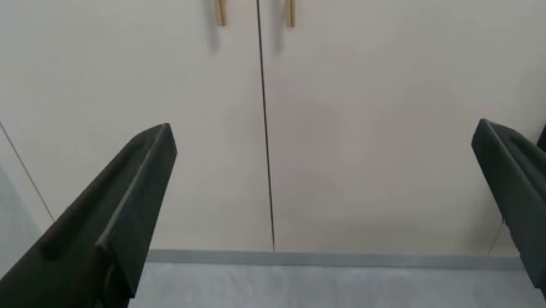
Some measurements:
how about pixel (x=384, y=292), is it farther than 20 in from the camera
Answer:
Yes
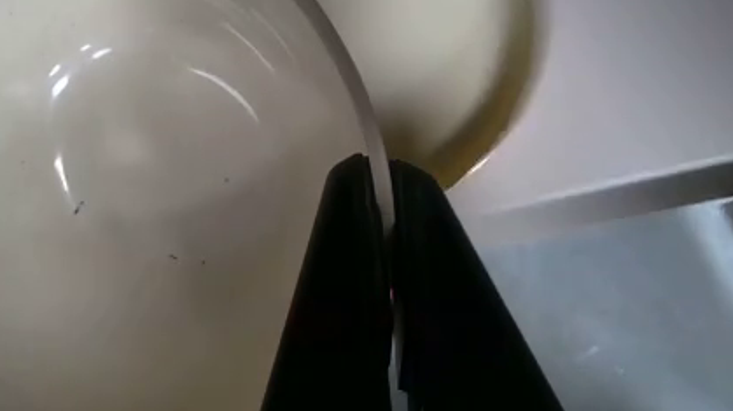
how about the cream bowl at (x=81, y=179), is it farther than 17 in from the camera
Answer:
No
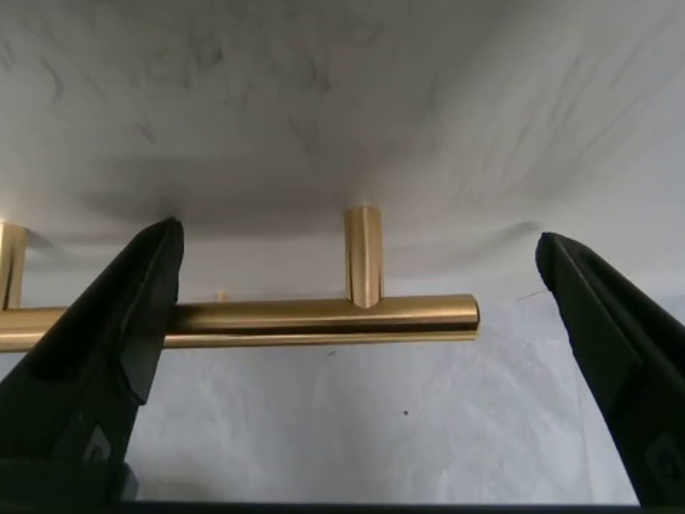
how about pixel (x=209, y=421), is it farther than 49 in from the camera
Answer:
No
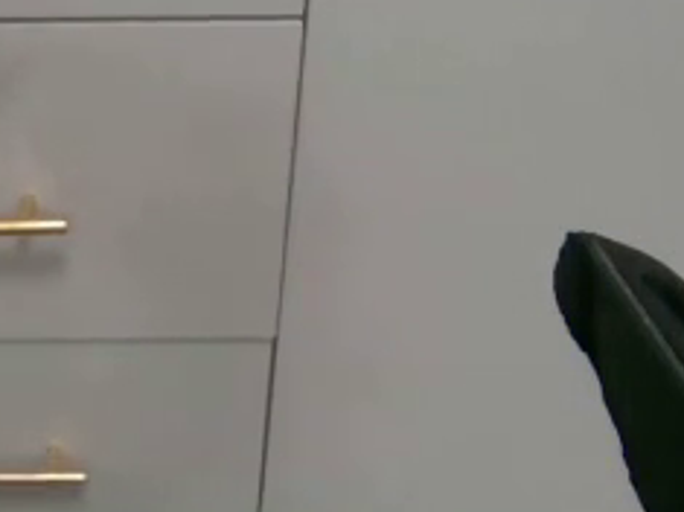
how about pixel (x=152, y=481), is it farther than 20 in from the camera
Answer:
Yes
